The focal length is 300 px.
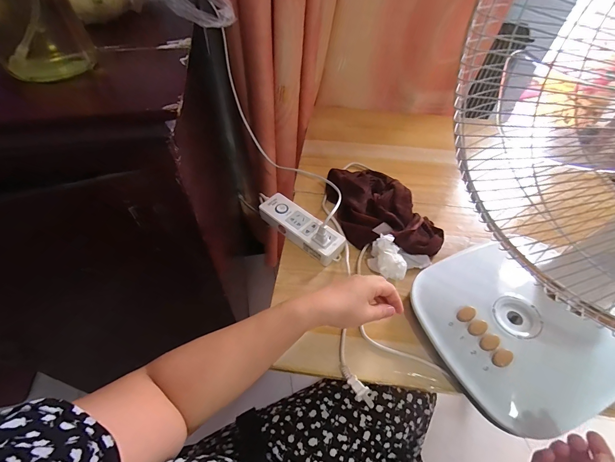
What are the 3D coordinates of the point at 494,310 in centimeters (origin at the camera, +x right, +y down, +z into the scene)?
(25.3, 10.8, 40.5)

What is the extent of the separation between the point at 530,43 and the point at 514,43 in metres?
0.012

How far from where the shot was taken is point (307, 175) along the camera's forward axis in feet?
2.131

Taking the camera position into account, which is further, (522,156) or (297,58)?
(297,58)

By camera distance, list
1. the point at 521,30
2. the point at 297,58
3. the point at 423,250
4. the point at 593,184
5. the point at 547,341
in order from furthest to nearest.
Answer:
1. the point at 297,58
2. the point at 423,250
3. the point at 547,341
4. the point at 593,184
5. the point at 521,30

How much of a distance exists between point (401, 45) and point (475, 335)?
2.371 ft

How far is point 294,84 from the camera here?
25.13 inches

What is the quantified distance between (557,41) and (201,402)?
474 millimetres

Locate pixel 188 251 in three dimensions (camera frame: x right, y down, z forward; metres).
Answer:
(-0.180, 0.032, 0.451)

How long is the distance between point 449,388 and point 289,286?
27.0 cm

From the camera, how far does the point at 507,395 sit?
36.1 cm

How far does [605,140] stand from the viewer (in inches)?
10.67

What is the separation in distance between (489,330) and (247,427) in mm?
364

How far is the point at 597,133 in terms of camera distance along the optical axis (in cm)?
27.2

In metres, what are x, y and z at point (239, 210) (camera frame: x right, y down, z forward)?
(-0.245, -0.075, 1.067)

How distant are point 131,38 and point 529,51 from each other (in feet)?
1.578

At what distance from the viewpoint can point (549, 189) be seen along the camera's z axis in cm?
31.2

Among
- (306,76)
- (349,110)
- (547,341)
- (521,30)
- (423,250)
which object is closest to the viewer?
(521,30)

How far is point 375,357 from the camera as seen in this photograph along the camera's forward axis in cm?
43.4

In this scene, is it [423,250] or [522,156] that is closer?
[522,156]

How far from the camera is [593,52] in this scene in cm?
24.7

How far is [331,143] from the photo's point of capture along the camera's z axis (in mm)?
752
